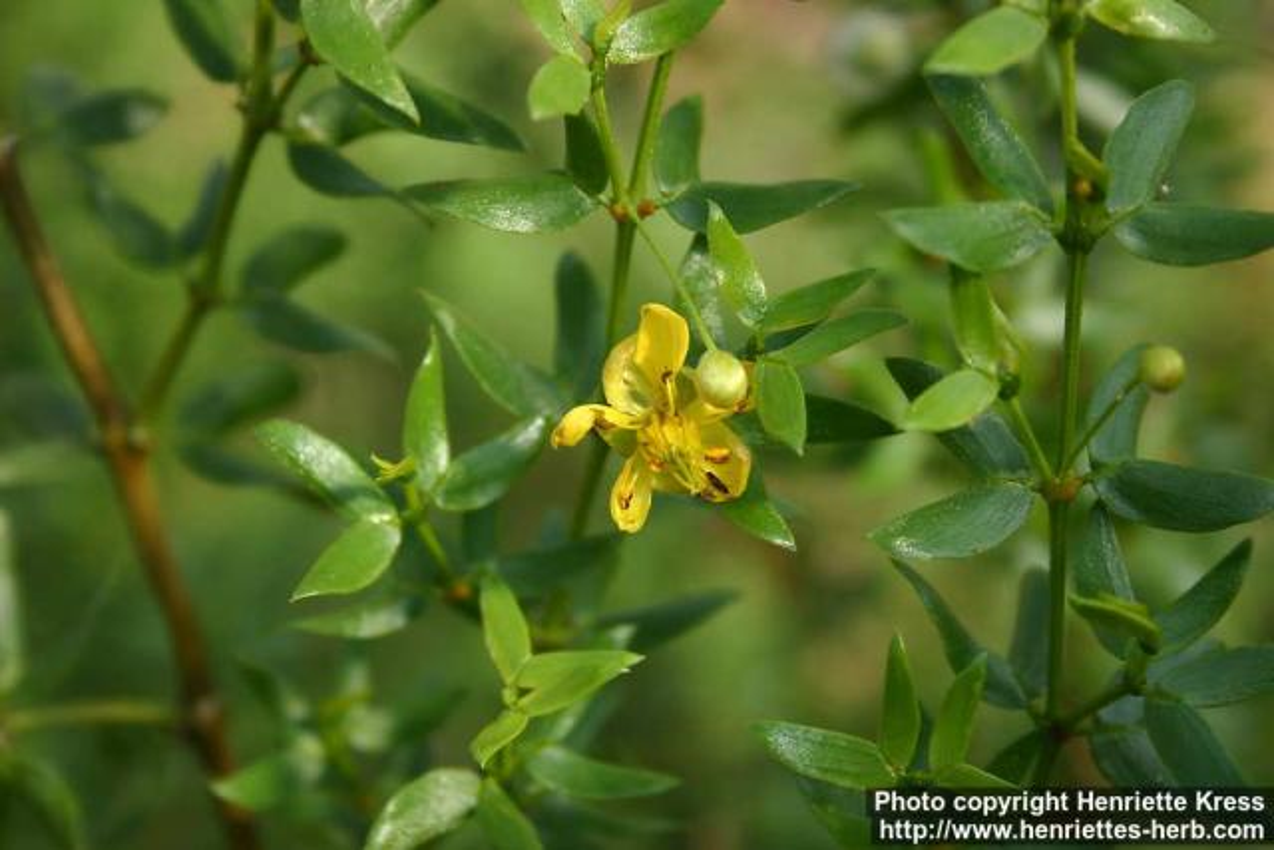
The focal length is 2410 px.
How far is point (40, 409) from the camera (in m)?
0.309
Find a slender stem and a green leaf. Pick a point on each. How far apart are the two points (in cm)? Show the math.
Slender stem: pixel (221, 215), depth ~ 27.1 cm
Green leaf: pixel (377, 118), depth ~ 24.7 cm
Offset in the image plane ~ 2.2 cm
Depth offset = 27.1 - 24.7 = 2.4 cm
Distance = sqrt(offset in the image plane**2 + depth offset**2) = sqrt(2.2**2 + 2.4**2) = 3.3 cm
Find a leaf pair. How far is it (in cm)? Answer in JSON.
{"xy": [892, 739], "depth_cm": 22.4}
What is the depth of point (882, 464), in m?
0.336
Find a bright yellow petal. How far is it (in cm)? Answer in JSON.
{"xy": [661, 349], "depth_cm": 21.9}
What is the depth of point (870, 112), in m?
0.352
